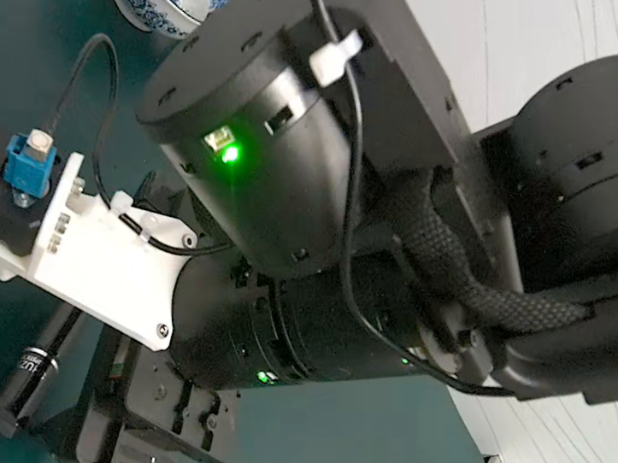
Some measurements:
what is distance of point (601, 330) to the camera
roughly 14.9 centimeters
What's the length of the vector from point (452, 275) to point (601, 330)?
roughly 3.6 centimeters
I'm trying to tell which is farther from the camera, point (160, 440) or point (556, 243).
point (160, 440)
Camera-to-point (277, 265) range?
roughly 16.2 centimeters
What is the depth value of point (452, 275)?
roughly 15.2 centimeters
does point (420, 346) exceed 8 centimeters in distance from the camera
yes
